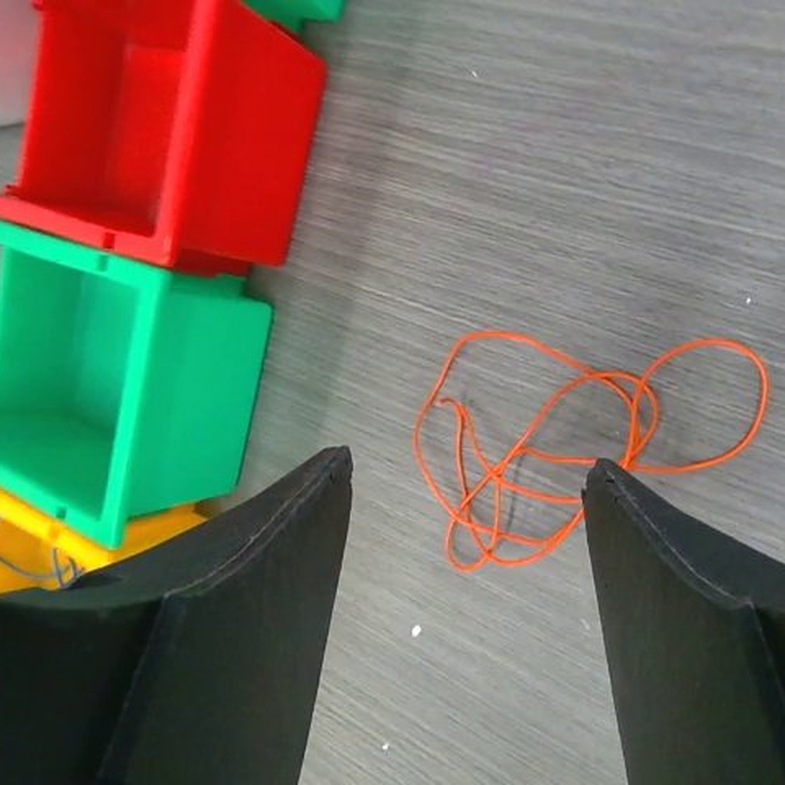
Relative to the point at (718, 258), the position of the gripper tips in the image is lower.
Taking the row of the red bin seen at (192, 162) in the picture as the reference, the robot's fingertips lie below it.
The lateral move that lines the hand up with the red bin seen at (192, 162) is 10.9 centimetres left.
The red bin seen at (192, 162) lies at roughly 24.8 centimetres from the camera.
